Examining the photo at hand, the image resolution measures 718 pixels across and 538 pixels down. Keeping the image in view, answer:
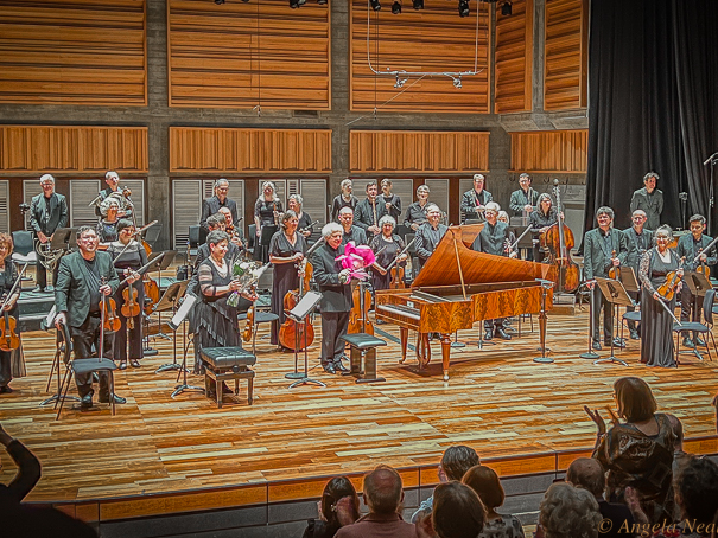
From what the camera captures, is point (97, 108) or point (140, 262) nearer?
point (140, 262)

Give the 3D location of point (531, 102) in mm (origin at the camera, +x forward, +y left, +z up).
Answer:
(17411, -3104, 3009)

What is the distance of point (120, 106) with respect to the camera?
1630 centimetres

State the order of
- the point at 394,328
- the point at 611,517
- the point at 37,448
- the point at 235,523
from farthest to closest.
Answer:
the point at 394,328 > the point at 37,448 > the point at 235,523 > the point at 611,517

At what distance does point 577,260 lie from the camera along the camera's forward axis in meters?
13.8

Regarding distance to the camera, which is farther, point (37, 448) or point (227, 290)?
point (227, 290)

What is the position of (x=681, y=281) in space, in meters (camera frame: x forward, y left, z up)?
(9.77, -3.26, -0.13)

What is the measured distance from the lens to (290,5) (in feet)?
52.2

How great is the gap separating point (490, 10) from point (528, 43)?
1.47 m

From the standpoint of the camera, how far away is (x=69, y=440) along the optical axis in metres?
7.35

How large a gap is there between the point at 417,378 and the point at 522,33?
9.89m

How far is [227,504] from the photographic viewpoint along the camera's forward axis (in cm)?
585

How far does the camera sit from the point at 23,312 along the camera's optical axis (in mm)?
11956

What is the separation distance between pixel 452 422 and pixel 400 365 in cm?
214

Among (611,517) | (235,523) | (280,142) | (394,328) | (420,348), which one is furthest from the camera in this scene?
(280,142)

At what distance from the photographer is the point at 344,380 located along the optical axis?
935cm

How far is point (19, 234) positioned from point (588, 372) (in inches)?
300

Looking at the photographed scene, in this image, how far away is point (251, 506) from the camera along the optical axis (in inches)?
229

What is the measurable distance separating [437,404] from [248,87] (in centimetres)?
989

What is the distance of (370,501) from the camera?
3.69 m

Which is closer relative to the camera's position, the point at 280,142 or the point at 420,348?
the point at 420,348

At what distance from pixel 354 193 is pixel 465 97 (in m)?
2.82

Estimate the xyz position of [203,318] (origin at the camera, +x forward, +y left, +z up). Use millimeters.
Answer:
(8559, 1389, -440)
